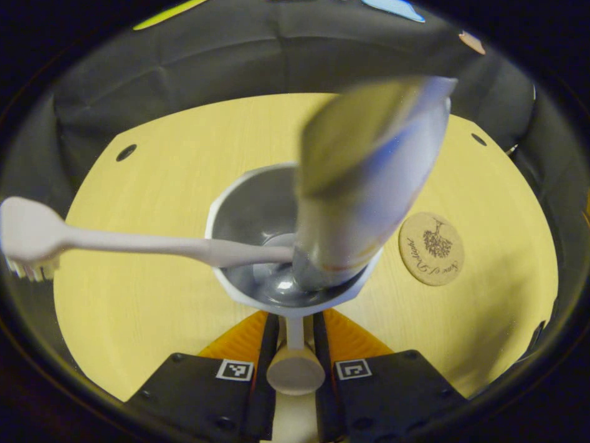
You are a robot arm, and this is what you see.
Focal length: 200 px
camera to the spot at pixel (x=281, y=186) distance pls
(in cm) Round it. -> 10 cm.
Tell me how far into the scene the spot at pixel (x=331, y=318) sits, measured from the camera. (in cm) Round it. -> 11 cm.
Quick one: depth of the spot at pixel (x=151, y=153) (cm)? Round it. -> 28 cm.
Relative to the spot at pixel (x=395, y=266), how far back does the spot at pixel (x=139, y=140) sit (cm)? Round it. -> 13 cm.
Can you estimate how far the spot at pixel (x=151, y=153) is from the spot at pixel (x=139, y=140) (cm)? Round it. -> 12 cm.
